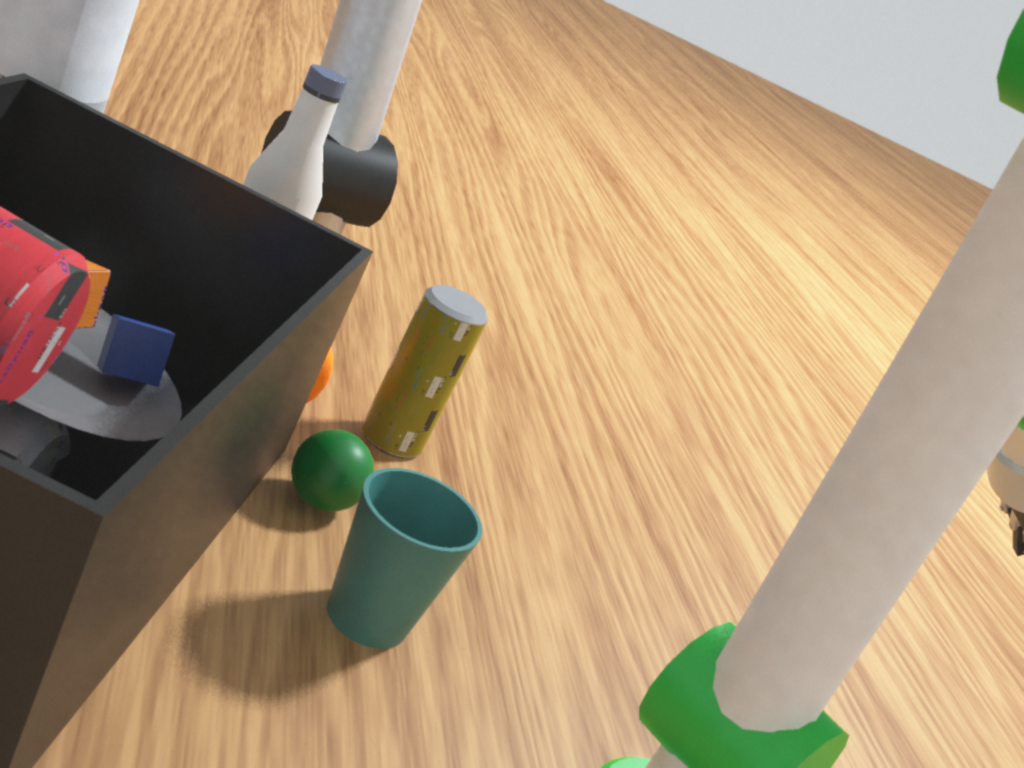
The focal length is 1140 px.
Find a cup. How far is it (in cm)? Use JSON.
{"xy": [396, 563], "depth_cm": 65.7}
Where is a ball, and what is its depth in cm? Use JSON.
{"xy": [331, 469], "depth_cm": 76.2}
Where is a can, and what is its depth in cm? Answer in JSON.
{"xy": [424, 371], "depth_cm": 86.3}
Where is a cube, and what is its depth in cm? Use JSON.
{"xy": [135, 350], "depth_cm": 66.6}
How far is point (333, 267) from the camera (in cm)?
77.3
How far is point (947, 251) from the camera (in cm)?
325.7
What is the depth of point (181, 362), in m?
0.817
